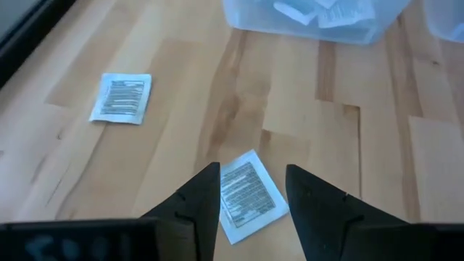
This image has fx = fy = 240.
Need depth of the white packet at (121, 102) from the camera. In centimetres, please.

Somewhere near 22.8 cm.

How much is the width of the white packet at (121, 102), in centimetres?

It measures about 5.1 cm.

